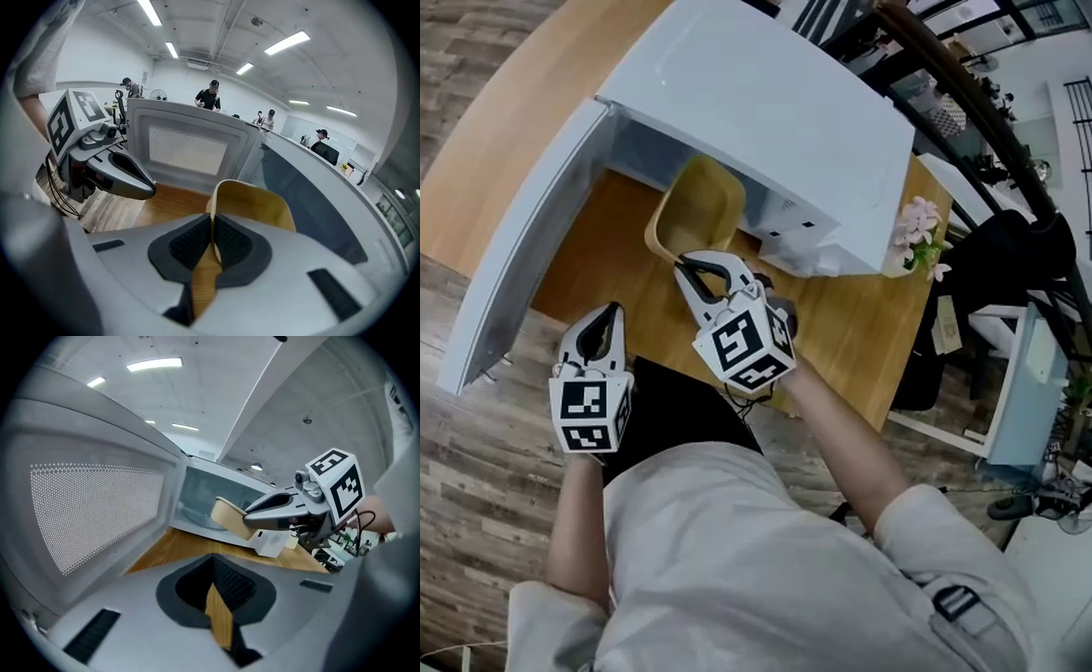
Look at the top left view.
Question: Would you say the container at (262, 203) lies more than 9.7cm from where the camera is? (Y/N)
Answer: Y

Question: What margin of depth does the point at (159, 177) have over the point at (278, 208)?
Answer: The camera's distance to the point at (159, 177) is greater than its distance to the point at (278, 208) by 14.1cm.

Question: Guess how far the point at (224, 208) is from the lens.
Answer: The depth of the point at (224, 208) is 15.2cm.

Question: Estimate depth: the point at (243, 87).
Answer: Looking through the camera, the point at (243, 87) is about 397.7cm away.

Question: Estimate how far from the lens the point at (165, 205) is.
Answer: The camera is separated from the point at (165, 205) by 25.9cm.

